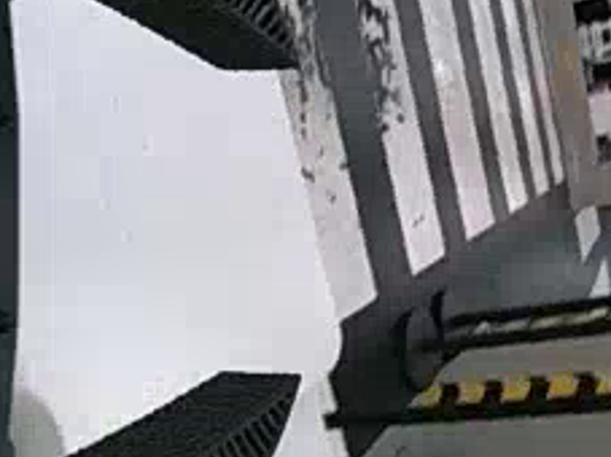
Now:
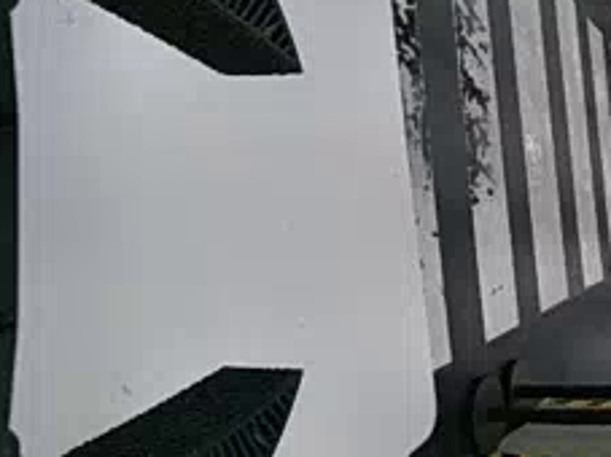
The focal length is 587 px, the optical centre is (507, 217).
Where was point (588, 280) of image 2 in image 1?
[512, 205]
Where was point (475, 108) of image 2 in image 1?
[374, 28]
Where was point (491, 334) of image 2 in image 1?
[417, 266]
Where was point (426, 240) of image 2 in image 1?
[334, 174]
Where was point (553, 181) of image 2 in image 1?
[467, 105]
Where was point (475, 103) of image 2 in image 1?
[373, 22]
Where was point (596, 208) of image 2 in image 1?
[513, 130]
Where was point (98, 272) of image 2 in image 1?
out of view
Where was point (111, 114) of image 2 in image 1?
out of view
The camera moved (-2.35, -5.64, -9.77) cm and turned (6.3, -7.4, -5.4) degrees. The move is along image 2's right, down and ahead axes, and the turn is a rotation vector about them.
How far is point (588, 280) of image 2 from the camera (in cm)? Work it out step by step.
Same point in image 1: (512, 205)
Lens distortion: small
With the camera's turn undone = (512, 205) rotated by (-6.3, 7.4, 5.4) degrees = (587, 274)
Disparity in y = 274 - 280 = -6 px, too small to triangulate
Depth by eye ≈ 421.6 cm
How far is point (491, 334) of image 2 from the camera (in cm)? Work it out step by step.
Same point in image 1: (417, 266)
Lens distortion: small
With the camera's turn undone = (417, 266) rotated by (-6.3, 7.4, 5.4) degrees = (485, 326)
Disparity in y = 326 - 334 = -8 px, too small to triangulate
Depth by eye ≈ 266.2 cm
